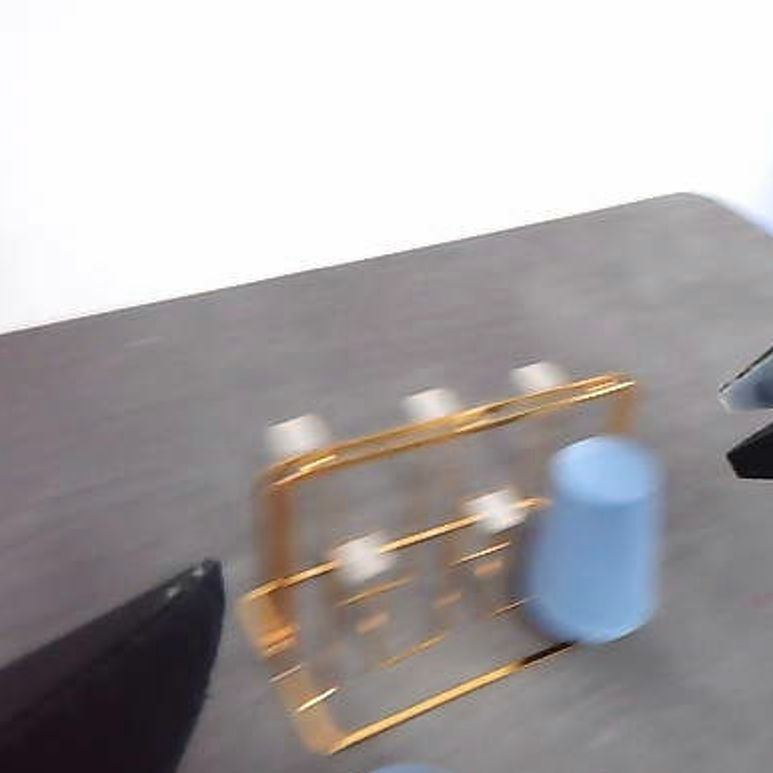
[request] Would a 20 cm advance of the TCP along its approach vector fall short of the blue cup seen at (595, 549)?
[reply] Yes
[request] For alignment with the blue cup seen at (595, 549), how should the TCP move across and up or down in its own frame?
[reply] 4 cm to the right, 20 cm down
